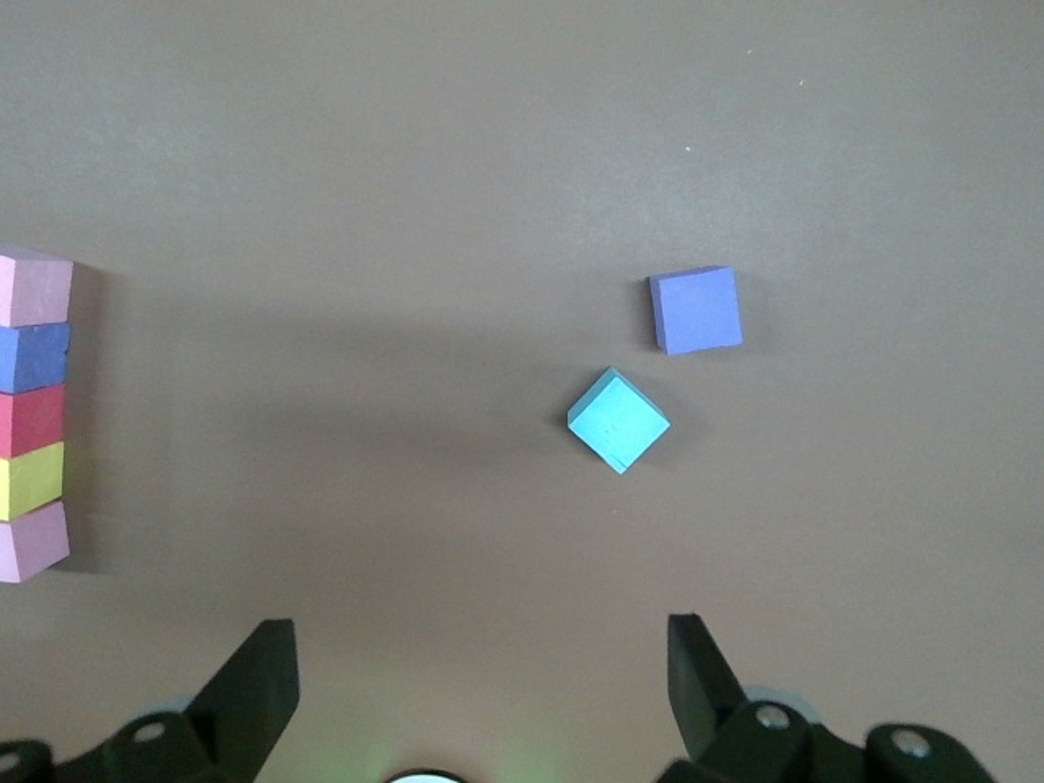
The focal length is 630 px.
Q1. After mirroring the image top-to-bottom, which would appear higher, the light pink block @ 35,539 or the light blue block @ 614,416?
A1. the light pink block

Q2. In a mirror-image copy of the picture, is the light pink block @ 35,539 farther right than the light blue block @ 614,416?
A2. yes

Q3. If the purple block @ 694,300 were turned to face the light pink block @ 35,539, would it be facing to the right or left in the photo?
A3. left

